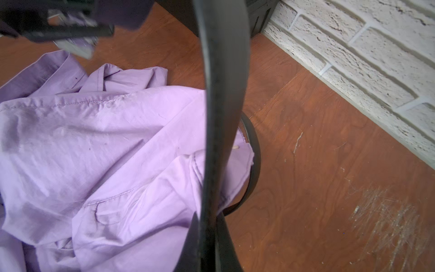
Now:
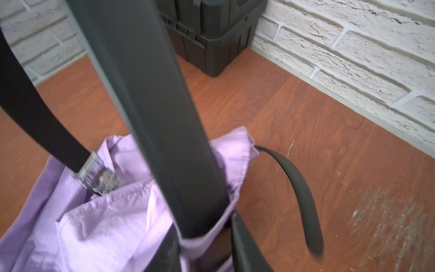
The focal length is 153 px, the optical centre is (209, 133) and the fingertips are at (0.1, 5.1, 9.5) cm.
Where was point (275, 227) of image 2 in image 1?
[280, 218]
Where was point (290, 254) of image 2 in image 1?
[293, 245]
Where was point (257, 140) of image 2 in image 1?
[266, 127]
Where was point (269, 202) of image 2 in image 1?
[274, 191]
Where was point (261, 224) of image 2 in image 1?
[266, 213]
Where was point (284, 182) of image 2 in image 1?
[291, 173]
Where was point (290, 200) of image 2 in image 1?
[296, 191]
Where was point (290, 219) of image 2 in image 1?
[295, 210]
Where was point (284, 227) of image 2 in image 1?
[288, 218]
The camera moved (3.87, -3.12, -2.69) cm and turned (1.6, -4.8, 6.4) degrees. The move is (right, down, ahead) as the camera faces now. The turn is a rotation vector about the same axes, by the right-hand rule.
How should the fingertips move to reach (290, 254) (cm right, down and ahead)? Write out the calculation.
In image 1: (293, 245)
Lens distortion: small
Corrected for the turn = (293, 245) rotated by (-1.6, 4.8, -6.4) degrees = (326, 247)
Shift in x = 326 - 290 = 36 px
Pixels from centre = 326 - 209 = 117 px
Depth = (focal length * move right - pixels from centre * move ahead) / shift = (153 * 3.87 - 117 * (-2.69)) / 36 = (592.11 - (-314.73)) / 36 = 906.84 / 36 = 25.2 cm
Right of the camera: about 13.3 cm
Down from the camera: about 18.6 cm
Offset = (right, down, depth) - fingertips = (13.3, 18.6, 25.2) - (0.1, 5.1, 9.5) = (13.2, 13.5, 15.7) cm
Would closing now pinch that exact spot? no
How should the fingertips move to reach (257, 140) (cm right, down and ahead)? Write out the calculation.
In image 1: (266, 127)
Lens distortion: small
Corrected for the turn = (266, 127) rotated by (-1.6, 4.8, -6.4) degrees = (280, 124)
Shift in x = 280 - 257 = 23 px
Pixels from centre = 280 - 209 = 71 px
Depth = (focal length * move right - pixels from centre * move ahead) / shift = (153 * 3.87 - 71 * (-2.69)) / 23 = (592.11 - (-190.99)) / 23 = 783.1 / 23 = 34.0 cm
Right of the camera: about 10.7 cm
Down from the camera: about 1.3 cm
Offset = (right, down, depth) - fingertips = (10.7, 1.3, 34.0) - (0.1, 5.1, 9.5) = (10.6, -3.8, 24.5) cm
Would closing now pinch that exact spot? no
